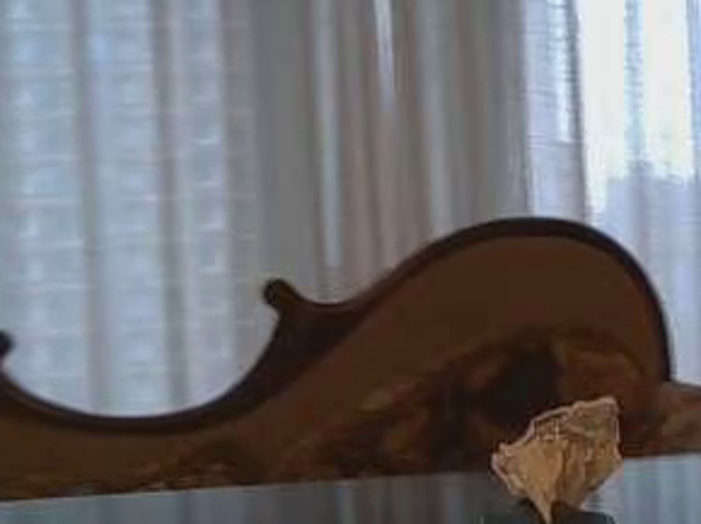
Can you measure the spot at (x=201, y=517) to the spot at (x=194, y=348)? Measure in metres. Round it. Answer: 2.0
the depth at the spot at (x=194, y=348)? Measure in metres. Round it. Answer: 2.6
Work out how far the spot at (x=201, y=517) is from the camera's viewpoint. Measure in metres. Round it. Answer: 0.6
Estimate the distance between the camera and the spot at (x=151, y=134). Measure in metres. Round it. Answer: 2.6
